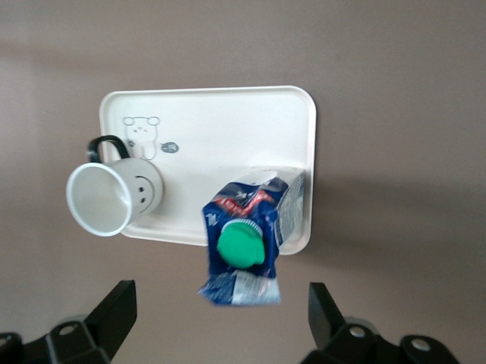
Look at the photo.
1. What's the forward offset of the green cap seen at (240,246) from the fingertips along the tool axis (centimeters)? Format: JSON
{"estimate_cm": 4.3}
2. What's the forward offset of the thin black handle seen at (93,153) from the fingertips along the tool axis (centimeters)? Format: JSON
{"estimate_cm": 21.6}
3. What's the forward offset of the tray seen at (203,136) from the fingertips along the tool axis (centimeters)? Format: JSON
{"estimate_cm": 25.2}
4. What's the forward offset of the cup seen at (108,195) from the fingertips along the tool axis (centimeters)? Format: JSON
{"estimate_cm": 26.5}
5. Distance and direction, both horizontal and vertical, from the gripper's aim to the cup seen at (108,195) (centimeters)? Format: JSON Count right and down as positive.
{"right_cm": -18.3, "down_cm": -1.2}
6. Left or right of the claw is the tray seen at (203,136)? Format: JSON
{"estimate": "left"}
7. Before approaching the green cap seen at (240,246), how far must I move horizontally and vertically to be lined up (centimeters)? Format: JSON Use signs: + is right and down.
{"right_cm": 0.8, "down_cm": -1.0}
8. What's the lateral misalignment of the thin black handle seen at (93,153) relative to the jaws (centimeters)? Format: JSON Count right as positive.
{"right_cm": -17.8}
